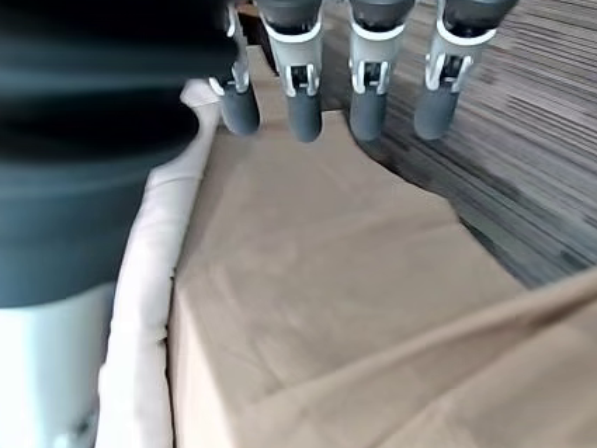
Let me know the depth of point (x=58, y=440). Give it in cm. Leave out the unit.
18.4

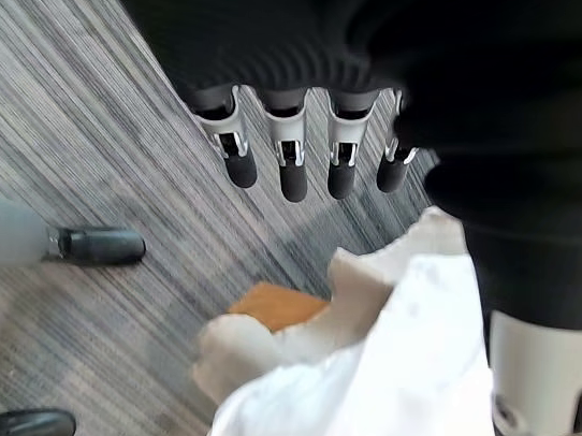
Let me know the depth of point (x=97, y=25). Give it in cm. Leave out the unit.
56.8

